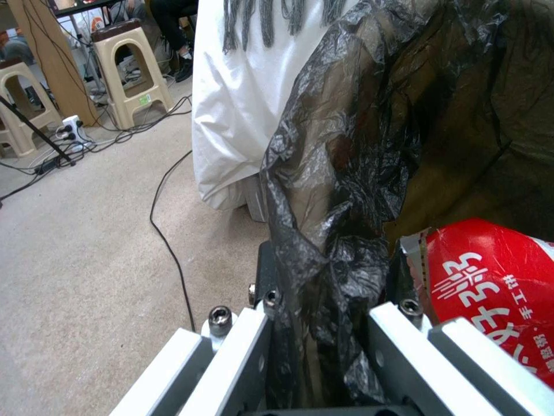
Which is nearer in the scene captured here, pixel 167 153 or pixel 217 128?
pixel 217 128

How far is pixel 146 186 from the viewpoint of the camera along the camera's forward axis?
1.156 metres

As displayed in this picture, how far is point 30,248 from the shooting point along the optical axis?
1.020 metres

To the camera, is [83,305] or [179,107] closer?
[83,305]

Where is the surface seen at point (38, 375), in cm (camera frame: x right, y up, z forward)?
(-55.7, -29.2, 64.9)

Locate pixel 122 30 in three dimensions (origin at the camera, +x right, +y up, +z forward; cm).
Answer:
(-89.7, 77.5, 161.3)

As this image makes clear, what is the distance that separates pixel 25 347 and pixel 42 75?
1.755 m

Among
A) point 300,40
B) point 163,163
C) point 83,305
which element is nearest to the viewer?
point 300,40

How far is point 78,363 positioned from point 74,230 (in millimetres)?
537

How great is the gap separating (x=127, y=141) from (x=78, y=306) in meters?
0.947

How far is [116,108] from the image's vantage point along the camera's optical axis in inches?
64.90

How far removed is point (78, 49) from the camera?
2.050 meters

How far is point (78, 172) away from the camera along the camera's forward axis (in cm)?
140.3

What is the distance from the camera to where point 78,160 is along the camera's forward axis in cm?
150.6

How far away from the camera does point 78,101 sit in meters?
1.837

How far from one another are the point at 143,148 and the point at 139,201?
0.433 m

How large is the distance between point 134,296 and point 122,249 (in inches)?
8.25

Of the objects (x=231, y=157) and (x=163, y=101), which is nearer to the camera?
(x=231, y=157)

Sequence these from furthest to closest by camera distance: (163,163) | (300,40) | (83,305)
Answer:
(163,163) > (83,305) > (300,40)

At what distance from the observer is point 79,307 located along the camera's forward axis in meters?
0.773

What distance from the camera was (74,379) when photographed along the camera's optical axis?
625 millimetres

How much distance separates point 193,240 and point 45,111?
68.88 inches

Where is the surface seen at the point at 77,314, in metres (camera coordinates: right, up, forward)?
(-0.544, -0.215, 0.759)
